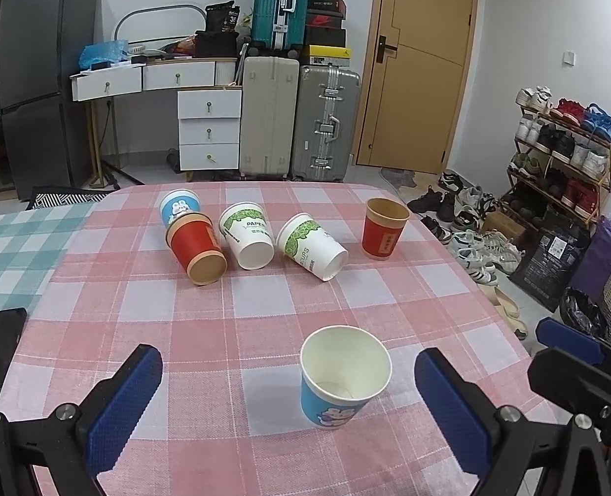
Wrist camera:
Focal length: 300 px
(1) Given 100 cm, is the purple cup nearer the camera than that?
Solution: no purple cup visible
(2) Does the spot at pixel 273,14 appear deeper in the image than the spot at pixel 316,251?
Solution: yes
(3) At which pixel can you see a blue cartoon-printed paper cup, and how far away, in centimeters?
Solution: 342,384, 29 cm
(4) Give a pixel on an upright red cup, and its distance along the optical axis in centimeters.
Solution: 384,235, 46 cm
